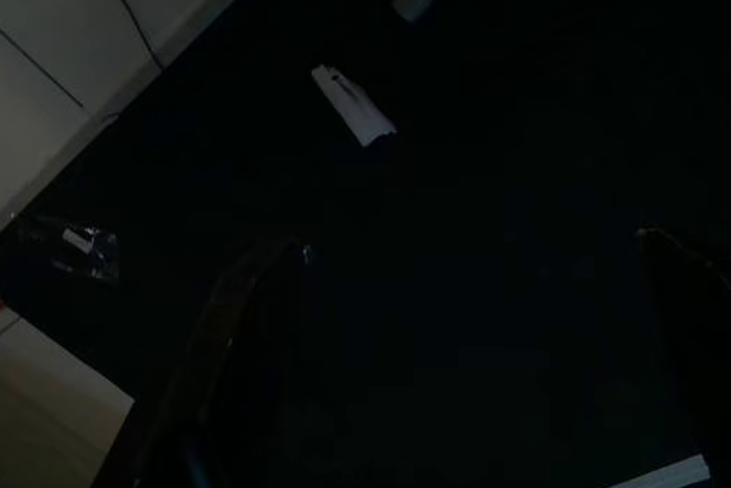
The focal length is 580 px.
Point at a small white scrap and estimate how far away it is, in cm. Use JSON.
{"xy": [349, 100], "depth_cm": 47.3}
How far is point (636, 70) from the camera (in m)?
0.434
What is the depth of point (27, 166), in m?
0.549
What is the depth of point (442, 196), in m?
0.500
